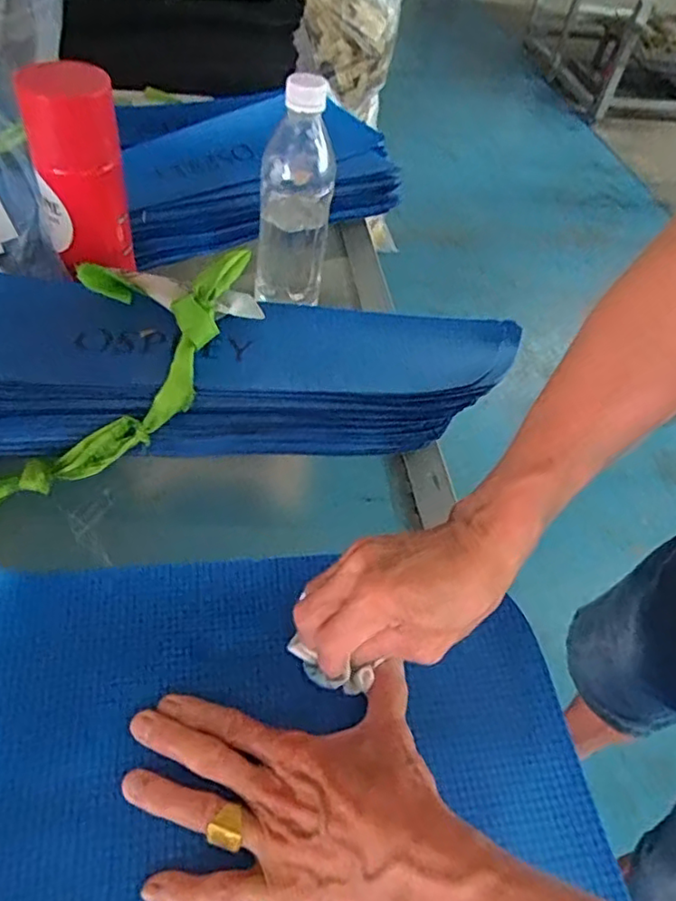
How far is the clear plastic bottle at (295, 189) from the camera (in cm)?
51.4
